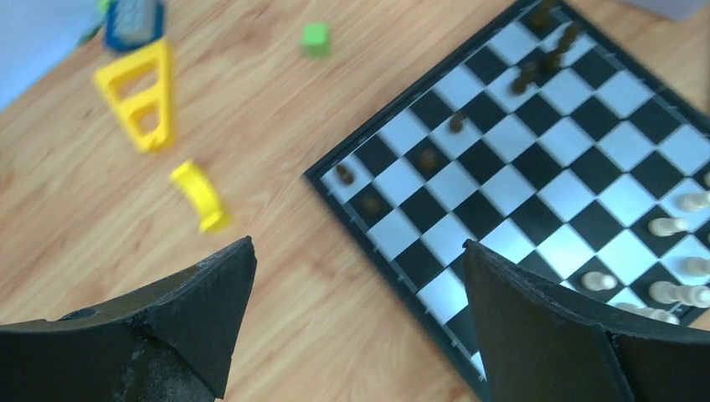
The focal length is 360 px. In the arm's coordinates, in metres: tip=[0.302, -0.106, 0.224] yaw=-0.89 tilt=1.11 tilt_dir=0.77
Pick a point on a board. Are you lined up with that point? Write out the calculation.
Board: at (575, 157)
Where the gripper would land if lowered straight down: (394, 266)
Offset right in the picture ≈ 0.167 m
Offset up in the picture ≈ 0.100 m
Picture right, in the arm's axes = (cos(yaw), sin(yaw)) = (cos(-0.89), sin(-0.89)) = (0.629, -0.777)
Picture up, in the arm's axes = (-sin(yaw), cos(yaw)) = (0.777, 0.629)
Move = offset right · picture right + offset up · picture up = 0.167 · (0.629, -0.777) + 0.100 · (0.777, 0.629) = (0.183, -0.067) m
Goal = tip + move = (0.302, -0.106) + (0.183, -0.067) = (0.485, -0.173) m
Length of the move = √(0.183² + (-0.067)²) = 0.195 m
Lined up (within 0.02 m)? 0.195 ≥ 0.02, so no
